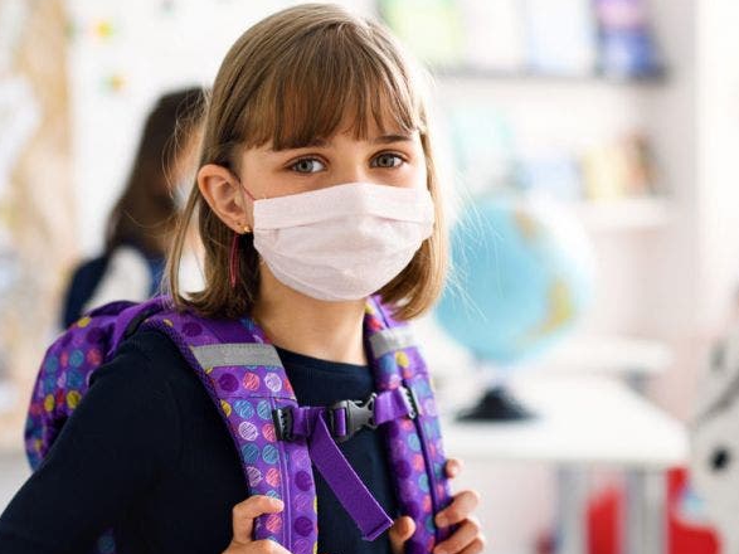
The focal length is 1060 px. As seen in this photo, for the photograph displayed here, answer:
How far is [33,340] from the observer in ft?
9.42

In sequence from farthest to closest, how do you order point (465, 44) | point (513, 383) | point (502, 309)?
point (465, 44)
point (513, 383)
point (502, 309)

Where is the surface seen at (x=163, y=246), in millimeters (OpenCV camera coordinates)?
(-385, -57, 1975)

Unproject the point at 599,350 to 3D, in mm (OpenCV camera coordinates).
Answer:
(692, 221, 3190)

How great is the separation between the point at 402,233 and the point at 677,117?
3.10 meters

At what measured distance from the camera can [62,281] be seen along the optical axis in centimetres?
292

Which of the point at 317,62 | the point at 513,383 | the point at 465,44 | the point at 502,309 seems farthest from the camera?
the point at 465,44

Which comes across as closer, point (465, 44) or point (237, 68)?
point (237, 68)

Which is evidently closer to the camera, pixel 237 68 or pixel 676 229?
pixel 237 68

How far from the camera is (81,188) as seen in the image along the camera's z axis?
297 centimetres

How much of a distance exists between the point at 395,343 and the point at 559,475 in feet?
5.04

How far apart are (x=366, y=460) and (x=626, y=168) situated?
3.09 m

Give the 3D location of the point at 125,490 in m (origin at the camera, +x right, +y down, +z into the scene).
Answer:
(-0.20, 0.18, 0.87)

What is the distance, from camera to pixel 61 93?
2895 millimetres

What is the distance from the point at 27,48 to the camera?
2812 millimetres

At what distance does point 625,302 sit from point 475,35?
1.17 m

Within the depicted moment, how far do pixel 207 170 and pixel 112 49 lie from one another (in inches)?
85.9

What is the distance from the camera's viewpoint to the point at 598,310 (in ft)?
13.1

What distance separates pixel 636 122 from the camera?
3.99 m

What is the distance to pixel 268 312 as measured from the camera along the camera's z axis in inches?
40.0

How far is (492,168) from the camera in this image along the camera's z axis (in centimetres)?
358

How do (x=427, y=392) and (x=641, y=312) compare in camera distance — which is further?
(x=641, y=312)

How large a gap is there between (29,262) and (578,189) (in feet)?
6.23
